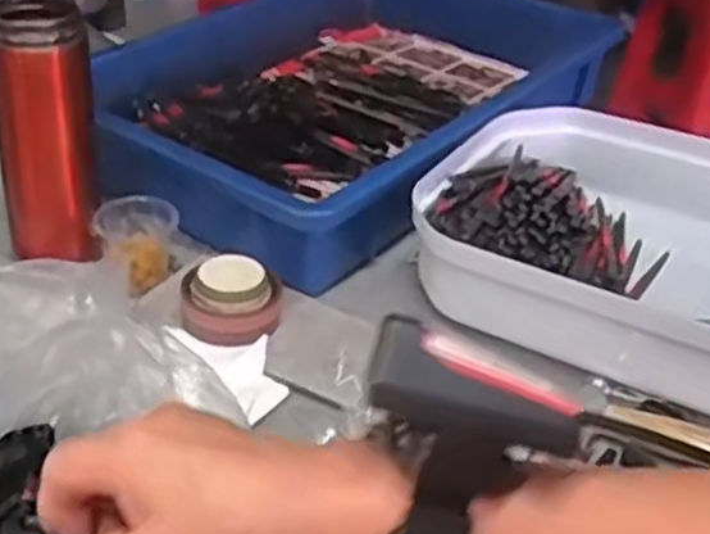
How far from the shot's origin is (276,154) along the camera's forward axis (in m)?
0.728

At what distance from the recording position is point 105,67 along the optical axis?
29.88 inches

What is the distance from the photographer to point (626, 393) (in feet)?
1.804

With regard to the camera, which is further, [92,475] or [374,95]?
[374,95]

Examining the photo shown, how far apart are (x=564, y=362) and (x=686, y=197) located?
0.192m

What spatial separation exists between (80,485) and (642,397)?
0.324 m

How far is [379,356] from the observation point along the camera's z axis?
0.318 m

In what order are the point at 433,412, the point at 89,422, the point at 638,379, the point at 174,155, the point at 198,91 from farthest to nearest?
the point at 198,91
the point at 174,155
the point at 638,379
the point at 89,422
the point at 433,412

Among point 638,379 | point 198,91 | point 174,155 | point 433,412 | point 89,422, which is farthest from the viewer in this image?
point 198,91

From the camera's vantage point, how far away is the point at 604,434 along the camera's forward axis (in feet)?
1.708

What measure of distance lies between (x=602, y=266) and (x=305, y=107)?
0.902 feet

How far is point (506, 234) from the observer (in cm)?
61.9

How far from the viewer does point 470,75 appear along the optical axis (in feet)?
3.045

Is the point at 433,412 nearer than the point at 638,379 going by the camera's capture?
Yes

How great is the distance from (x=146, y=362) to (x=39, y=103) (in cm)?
20.7

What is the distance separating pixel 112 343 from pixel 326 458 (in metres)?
0.149

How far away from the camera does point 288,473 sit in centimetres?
33.4

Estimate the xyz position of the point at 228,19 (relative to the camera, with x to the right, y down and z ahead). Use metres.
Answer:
(-0.115, -0.224, 0.873)

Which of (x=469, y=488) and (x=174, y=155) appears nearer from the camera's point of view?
(x=469, y=488)

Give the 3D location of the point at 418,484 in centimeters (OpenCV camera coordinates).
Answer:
(2.1, 7.1, 32.4)

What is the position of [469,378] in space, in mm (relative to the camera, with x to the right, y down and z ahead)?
(36, 35, 315)

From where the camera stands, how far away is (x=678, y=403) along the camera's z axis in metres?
0.534

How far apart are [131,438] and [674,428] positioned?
0.302 m
